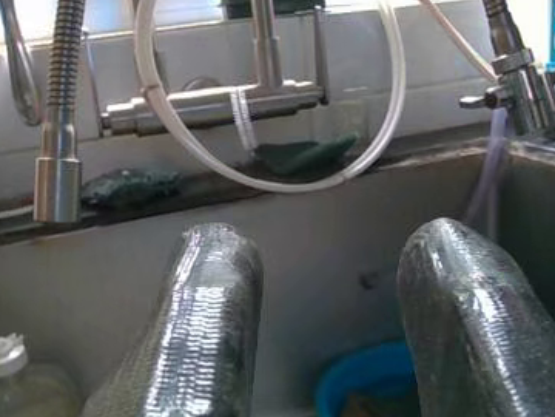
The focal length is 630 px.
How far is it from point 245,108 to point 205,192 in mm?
75

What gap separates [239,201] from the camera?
0.493 m

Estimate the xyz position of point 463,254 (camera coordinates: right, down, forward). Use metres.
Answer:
(0.026, 0.006, 0.085)

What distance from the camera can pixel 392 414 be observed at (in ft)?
1.670

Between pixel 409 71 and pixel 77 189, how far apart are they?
352 mm

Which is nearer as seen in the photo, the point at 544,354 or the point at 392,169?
the point at 544,354

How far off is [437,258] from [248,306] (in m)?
0.028

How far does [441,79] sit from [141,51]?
0.925ft

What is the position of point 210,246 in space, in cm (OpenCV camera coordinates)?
(-1.0, 0.5, 9.0)

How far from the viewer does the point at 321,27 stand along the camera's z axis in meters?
0.518

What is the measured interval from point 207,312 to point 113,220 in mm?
412

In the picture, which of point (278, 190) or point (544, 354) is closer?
point (544, 354)

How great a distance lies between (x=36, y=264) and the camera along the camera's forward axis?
17.99 inches

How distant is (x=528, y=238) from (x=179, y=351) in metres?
0.513

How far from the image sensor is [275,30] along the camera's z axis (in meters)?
0.495

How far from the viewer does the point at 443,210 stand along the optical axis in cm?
55.4

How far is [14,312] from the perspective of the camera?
1.509 ft

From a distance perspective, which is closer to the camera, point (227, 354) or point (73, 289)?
point (227, 354)

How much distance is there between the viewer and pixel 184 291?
0.076 m

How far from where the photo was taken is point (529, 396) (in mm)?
59

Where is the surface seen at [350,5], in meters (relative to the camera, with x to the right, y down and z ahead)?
(0.064, -0.179, 0.547)
